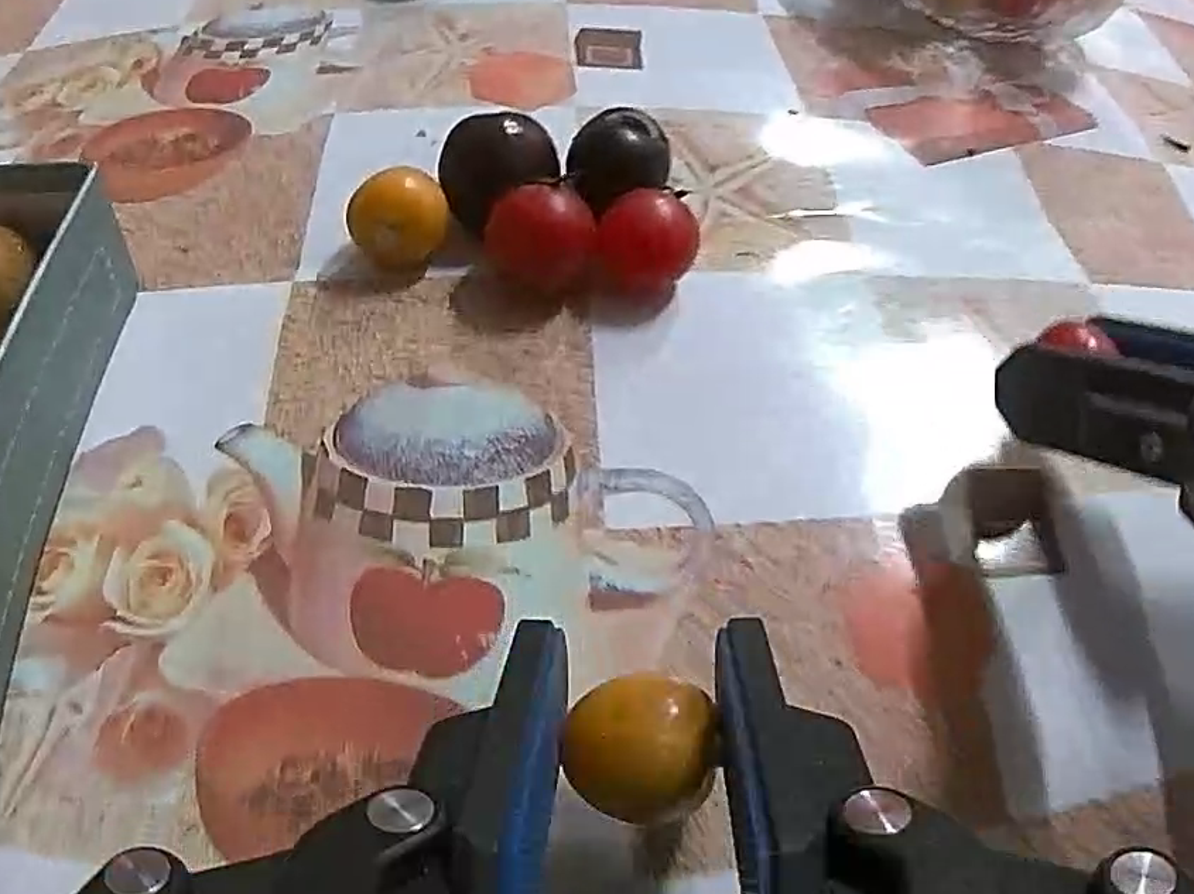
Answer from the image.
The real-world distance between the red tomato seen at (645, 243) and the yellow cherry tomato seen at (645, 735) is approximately 10.4 centimetres.
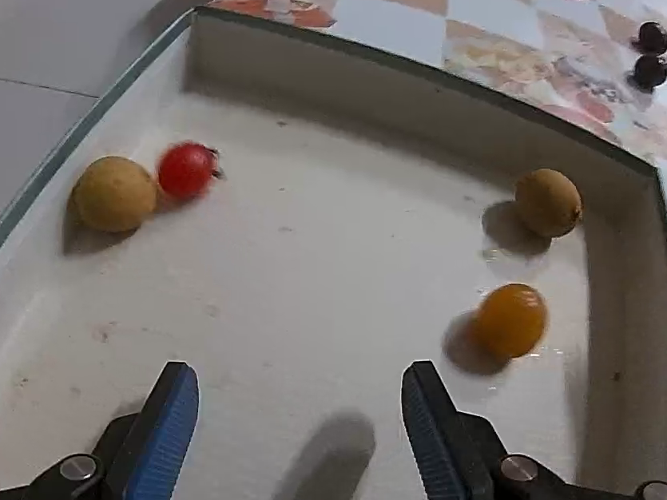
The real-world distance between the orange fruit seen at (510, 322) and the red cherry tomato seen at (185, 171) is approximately 11.5 centimetres.
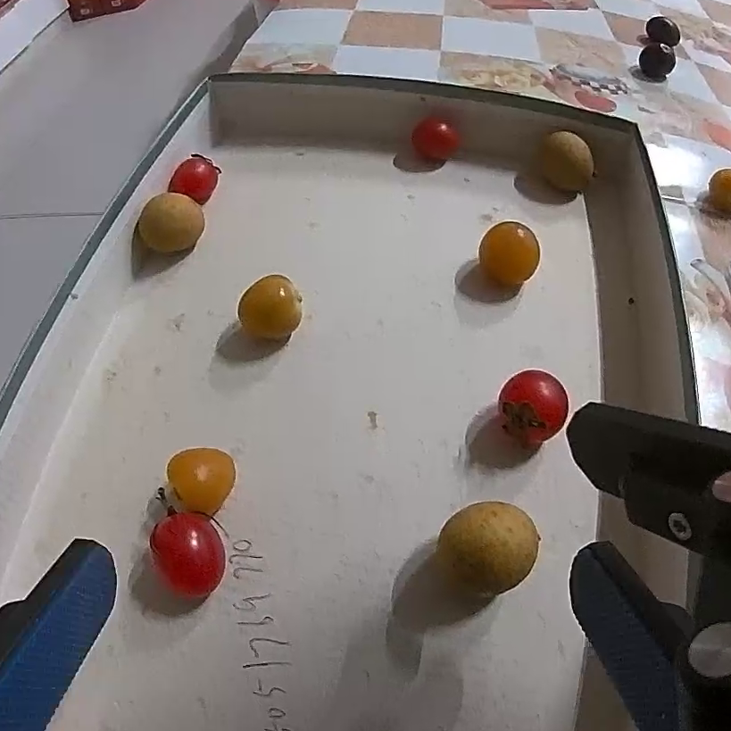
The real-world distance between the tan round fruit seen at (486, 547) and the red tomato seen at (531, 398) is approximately 4.6 centimetres.
